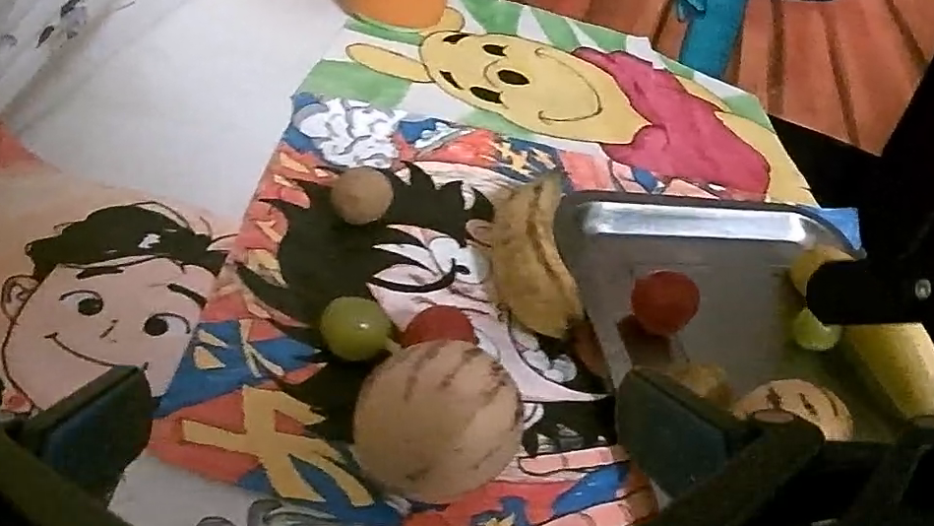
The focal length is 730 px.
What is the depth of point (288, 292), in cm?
30.1
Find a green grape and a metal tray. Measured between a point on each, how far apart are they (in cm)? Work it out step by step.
Green grape: pixel (352, 324), depth ~ 27.0 cm
Metal tray: pixel (734, 249), depth ~ 39.4 cm
Difference in the image plane ~ 21.9 cm
Depth difference = 39.4 - 27.0 = 12.4 cm
Distance = sqrt(difference in the image plane**2 + depth difference**2) = sqrt(21.9**2 + 12.4**2) = 25.2 cm
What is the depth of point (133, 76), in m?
0.41
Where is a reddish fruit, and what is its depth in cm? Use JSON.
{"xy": [663, 302], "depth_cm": 31.8}
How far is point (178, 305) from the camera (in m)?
0.28
